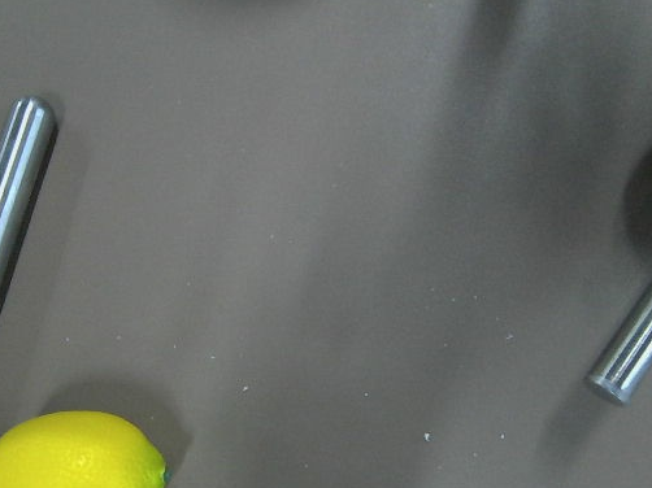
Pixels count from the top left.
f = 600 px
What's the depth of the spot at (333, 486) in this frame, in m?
About 0.304 metres
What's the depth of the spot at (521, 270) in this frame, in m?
About 0.308 metres
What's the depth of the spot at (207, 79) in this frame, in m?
About 0.349 metres
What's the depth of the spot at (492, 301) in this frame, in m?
About 0.308 metres
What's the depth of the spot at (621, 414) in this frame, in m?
About 0.291 metres
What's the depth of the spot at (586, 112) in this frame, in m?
About 0.316 metres
